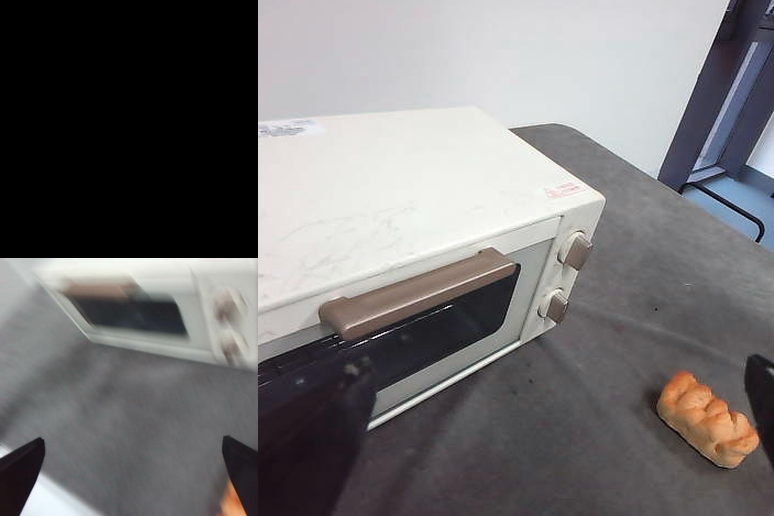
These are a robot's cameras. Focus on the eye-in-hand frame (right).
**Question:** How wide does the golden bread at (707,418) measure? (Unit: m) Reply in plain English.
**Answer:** Side to side, the width of the golden bread at (707,418) is about 0.058 m.

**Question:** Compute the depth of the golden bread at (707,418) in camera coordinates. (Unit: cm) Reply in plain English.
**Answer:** The golden bread at (707,418) appears at a camera distance of 51.3 cm.

